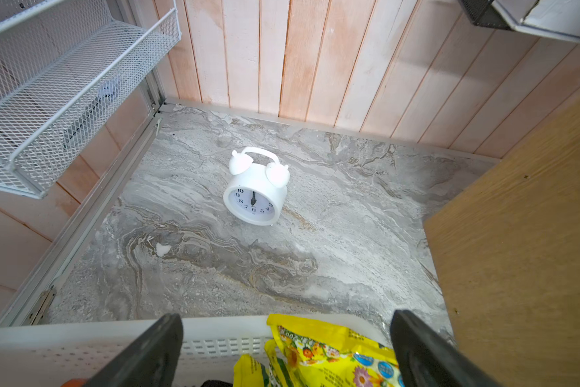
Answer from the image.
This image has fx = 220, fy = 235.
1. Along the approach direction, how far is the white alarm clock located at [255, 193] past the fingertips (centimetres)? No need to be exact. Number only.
21
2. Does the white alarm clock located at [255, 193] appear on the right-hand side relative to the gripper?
Nope
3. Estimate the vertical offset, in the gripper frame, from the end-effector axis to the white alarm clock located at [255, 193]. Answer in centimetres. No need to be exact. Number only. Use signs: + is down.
5
